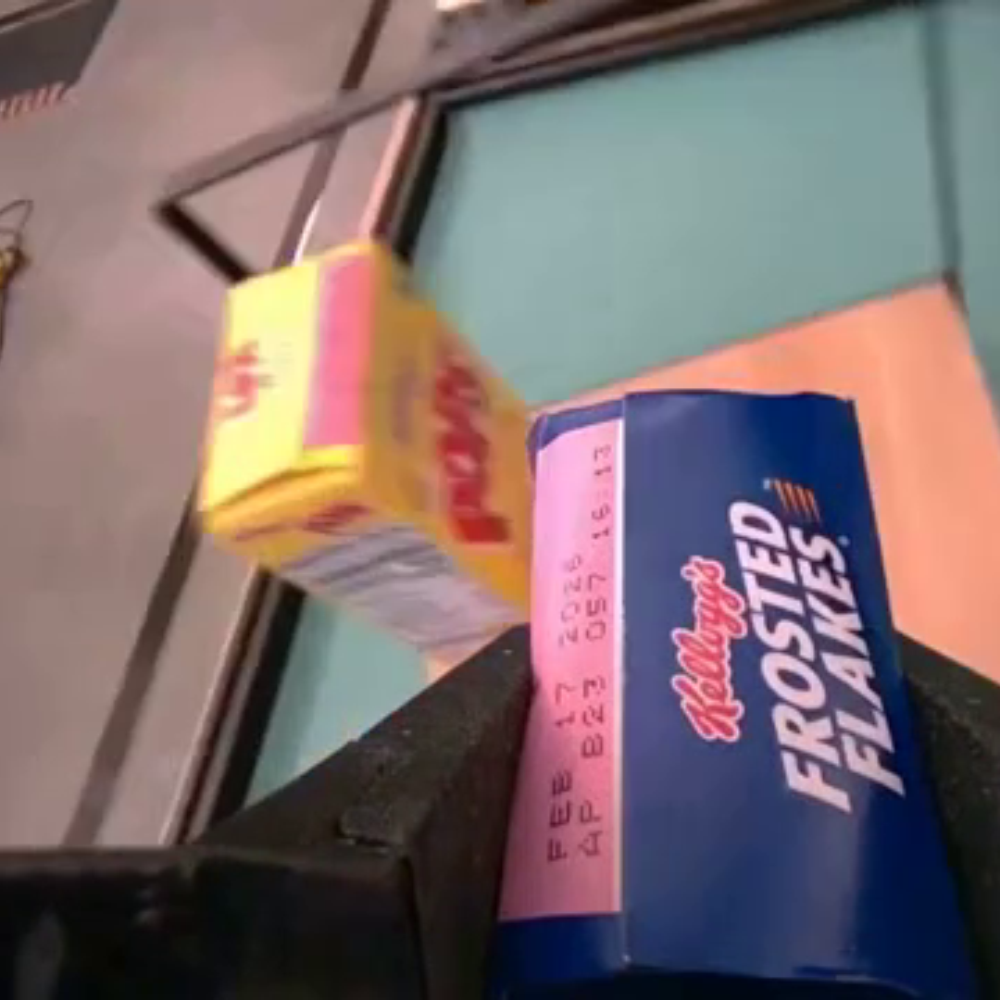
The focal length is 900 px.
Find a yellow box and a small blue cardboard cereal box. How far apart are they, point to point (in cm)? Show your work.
Yellow box: pixel (365, 481), depth ~ 18.5 cm
Small blue cardboard cereal box: pixel (729, 865), depth ~ 7.9 cm
Gap across the image ~ 7.2 cm
Depth gap = 18.5 - 7.9 = 10.6 cm
Straight-line distance = sqrt(gap across the image**2 + depth gap**2) = sqrt(7.2**2 + 10.6**2) = 12.8 cm
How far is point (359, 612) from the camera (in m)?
0.236
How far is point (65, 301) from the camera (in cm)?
229.9
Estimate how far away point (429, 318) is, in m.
0.230
